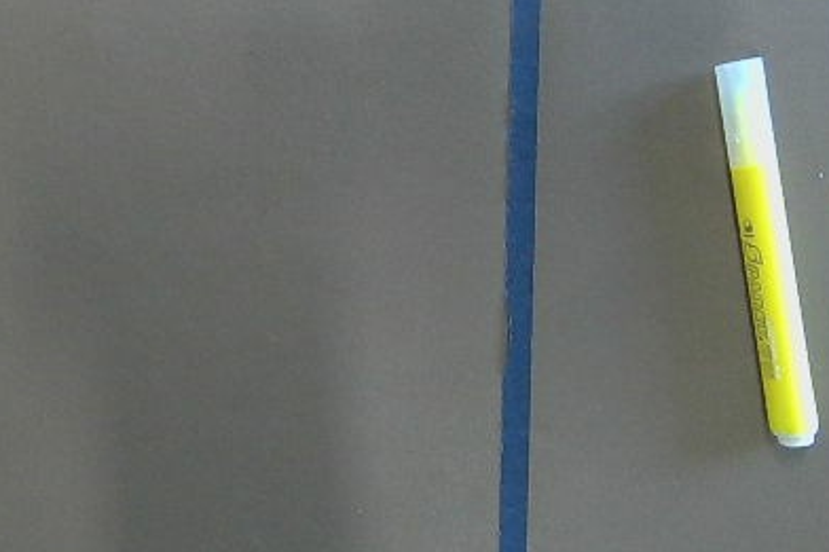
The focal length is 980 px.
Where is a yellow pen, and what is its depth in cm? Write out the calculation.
Location: (745, 102)
Endpoints: (737, 62), (796, 447)
Span in pixels = √((796 − 737)² + (447 − 62)²) = 389 px
Actual span ≈ 13.3 cm
Depth = focal length × actual span ÷ span in pixels = 980 × 13.3 ÷ 389 = 33.5 cm
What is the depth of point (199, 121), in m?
0.35
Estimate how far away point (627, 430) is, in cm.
34.7
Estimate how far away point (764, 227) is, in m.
0.33
